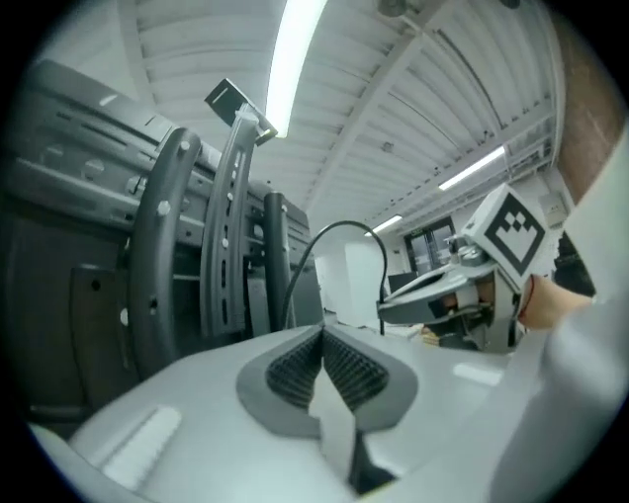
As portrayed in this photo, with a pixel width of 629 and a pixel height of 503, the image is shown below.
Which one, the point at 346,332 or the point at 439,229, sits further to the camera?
the point at 439,229

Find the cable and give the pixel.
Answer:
[385, 262]

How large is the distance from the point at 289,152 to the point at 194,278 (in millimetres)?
1855

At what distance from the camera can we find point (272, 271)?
272 millimetres

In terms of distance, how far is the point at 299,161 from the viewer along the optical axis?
1737 millimetres

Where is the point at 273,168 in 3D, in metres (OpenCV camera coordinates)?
(-0.544, -1.098, 1.799)

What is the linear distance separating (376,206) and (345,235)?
3.751 ft

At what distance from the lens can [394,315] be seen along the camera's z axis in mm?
144

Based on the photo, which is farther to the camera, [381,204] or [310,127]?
[381,204]

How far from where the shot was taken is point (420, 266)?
149.25 inches

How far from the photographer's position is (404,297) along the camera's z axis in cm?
14.5

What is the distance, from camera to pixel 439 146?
4.669 feet

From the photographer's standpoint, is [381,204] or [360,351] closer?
[360,351]

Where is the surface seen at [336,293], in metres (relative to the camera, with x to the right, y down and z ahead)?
(0.611, 1.147, 4.008)

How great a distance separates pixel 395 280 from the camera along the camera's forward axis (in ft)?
5.455

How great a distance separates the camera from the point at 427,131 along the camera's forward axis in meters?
1.249

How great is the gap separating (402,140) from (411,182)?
99.9cm

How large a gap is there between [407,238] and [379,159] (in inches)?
124.65
